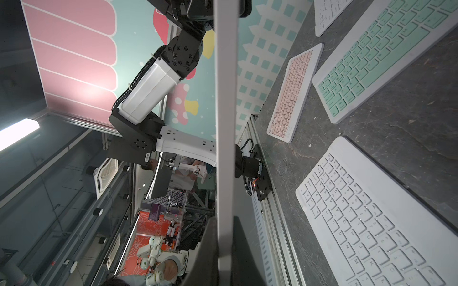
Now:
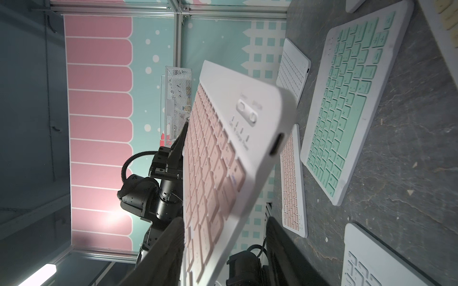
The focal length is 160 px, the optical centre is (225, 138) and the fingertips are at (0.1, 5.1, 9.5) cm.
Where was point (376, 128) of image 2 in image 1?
[417, 66]
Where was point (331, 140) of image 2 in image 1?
[360, 68]
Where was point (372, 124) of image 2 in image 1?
[416, 62]
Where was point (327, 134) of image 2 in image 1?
[358, 62]
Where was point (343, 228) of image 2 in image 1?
[331, 139]
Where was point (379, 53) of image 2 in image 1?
out of view
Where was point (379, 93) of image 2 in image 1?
[446, 32]
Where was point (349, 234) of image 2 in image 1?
[336, 143]
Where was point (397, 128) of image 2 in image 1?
[438, 70]
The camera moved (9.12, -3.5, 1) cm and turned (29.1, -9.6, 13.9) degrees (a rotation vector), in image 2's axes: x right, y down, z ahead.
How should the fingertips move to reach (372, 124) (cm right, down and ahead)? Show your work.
In image 1: (416, 62)
Lens distortion: small, but non-square pixels can throw off triangulation
Estimated depth ≈ 19.6 cm
Right of the camera = (x - centre x) · depth / focal length = (372 - 225) · 19.6 / 160 = 18.0 cm
Down from the camera = (y - centre y) · depth / focal length = (124 - 138) · 19.6 / 160 = -1.7 cm
Offset = (right, down, depth) - fingertips = (18.0, -1.7, 19.6) - (0.1, 5.1, 9.5) = (17.9, -6.8, 10.1) cm
Between the fingers? no
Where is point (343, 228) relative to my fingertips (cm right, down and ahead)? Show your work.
In image 1: (331, 139)
Lens distortion: small
Without the rotation = (331, 139) rotated by (-29.1, 9.6, -13.9) degrees = (397, 196)
Parallax in x = 397 - 343 = 54 px
Pixels from centre = 397 - 225 = 172 px
Depth = (focal length · move right - pixels from centre · move ahead) / parallax = (160 · 9.12 - 172 · 1) / 54 = (1459.2 - 172) / 54 = 1287.2 / 54 = 23.8 cm
Right of the camera ≈ 17.5 cm
Down from the camera ≈ 12.4 cm
Offset = (right, down, depth) - fingertips = (17.5, 12.4, 23.8) - (0.1, 5.1, 9.5) = (17.4, 7.3, 14.3) cm
Between the fingers? no
